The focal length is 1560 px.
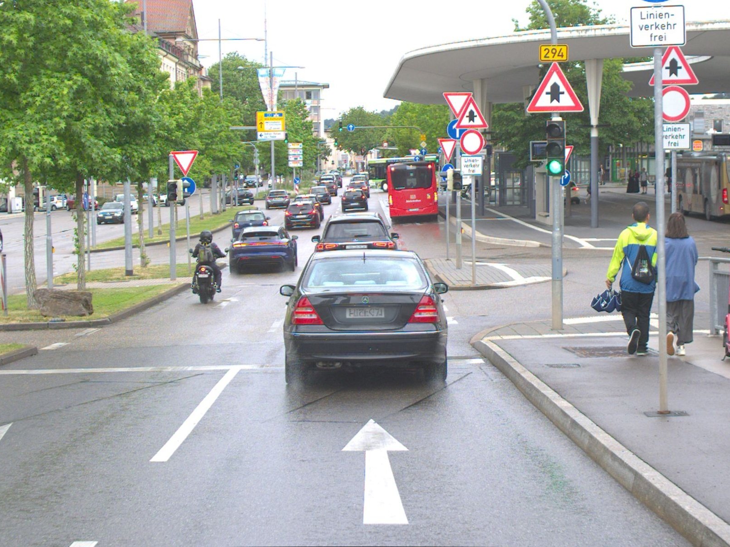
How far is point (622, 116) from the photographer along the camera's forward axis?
7622 cm

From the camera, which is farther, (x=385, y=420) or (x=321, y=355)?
(x=321, y=355)

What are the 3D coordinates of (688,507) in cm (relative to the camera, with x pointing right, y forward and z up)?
(170, 823, -122)

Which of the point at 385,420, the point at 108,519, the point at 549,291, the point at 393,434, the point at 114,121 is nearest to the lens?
the point at 108,519

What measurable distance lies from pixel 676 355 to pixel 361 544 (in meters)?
10.0

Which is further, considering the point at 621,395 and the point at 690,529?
the point at 621,395

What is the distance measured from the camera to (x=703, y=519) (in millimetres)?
7932

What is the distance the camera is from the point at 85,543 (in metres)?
8.02

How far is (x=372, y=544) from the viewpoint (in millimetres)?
7942

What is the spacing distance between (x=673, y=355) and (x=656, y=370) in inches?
69.6

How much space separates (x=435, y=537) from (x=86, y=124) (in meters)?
23.2

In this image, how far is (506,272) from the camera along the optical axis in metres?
40.0

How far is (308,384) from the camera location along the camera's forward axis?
615 inches

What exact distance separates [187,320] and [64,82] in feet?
16.9

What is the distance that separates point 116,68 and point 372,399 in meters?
16.1

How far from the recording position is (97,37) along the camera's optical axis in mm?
29188

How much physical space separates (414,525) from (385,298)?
6.74m

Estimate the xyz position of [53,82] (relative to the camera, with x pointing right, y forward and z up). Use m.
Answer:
(-5.81, 29.13, 3.55)

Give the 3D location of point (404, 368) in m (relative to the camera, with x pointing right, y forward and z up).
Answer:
(0.38, 15.26, -0.92)

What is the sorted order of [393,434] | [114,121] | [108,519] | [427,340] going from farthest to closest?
[114,121]
[427,340]
[393,434]
[108,519]

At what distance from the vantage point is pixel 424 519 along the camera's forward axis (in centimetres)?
870

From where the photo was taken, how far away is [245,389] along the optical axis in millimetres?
15779

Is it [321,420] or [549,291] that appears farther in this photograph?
[549,291]
